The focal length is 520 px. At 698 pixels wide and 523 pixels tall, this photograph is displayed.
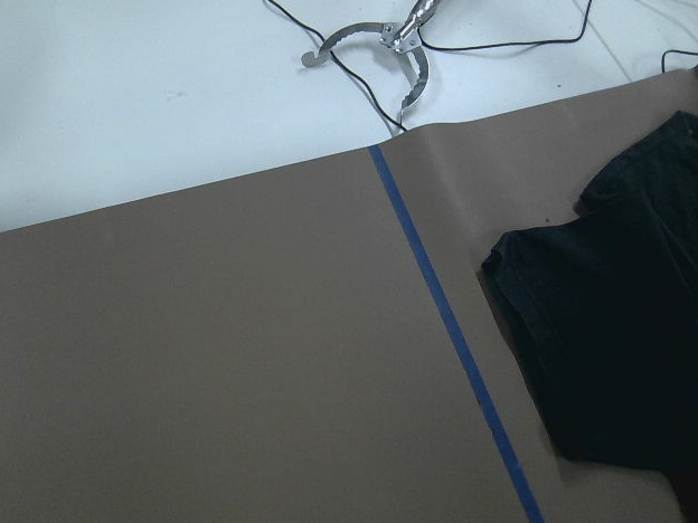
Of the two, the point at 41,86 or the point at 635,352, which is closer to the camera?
the point at 635,352

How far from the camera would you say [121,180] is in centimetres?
55.3

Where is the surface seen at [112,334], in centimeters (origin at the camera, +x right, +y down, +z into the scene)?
(-17.2, 5.3, 37.8)

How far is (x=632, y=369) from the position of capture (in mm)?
398

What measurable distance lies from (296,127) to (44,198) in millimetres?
278

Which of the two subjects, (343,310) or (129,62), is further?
(129,62)

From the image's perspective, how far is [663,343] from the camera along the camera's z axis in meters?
0.407

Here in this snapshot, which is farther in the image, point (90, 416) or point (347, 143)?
point (347, 143)

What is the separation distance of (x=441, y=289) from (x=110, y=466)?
0.268 m

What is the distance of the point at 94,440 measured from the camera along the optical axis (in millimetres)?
347

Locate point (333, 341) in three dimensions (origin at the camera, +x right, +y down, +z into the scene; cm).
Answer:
(-1.1, 6.0, 39.0)

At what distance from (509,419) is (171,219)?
0.994 feet

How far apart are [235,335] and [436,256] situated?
0.173m

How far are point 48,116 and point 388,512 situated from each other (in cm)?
54.1

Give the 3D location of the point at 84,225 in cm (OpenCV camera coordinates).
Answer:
(-21.0, -2.9, 41.3)

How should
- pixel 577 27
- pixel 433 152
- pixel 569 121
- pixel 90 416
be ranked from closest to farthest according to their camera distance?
pixel 90 416, pixel 433 152, pixel 569 121, pixel 577 27

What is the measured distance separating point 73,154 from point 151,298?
0.874ft

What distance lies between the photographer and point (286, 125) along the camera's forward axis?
60.3 cm

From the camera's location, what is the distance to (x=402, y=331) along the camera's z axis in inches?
15.68

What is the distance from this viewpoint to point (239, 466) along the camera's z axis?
0.348m

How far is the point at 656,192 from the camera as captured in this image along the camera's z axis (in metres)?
0.475

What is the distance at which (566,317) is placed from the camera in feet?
1.350

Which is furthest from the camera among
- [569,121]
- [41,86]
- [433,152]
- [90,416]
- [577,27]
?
[577,27]
